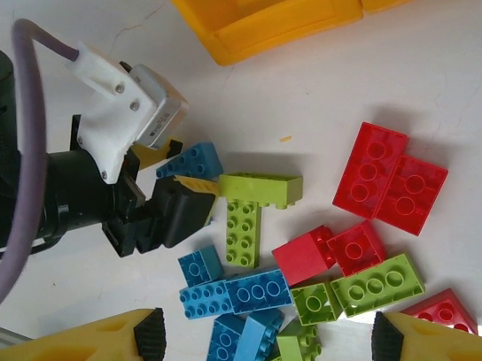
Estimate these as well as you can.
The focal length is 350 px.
Operator: To bring the green brick at column 391, row 281 toward the red lego at column 306, row 257, should the gripper drag it leftward in the image?
a) no
b) yes
Robot: b) yes
Operator: Which direction should the green brick at column 391, row 281 be nudged, left or right, to bring it sideways toward the blue brick at column 262, row 325 in the picture?
a) left
b) right
Robot: a) left
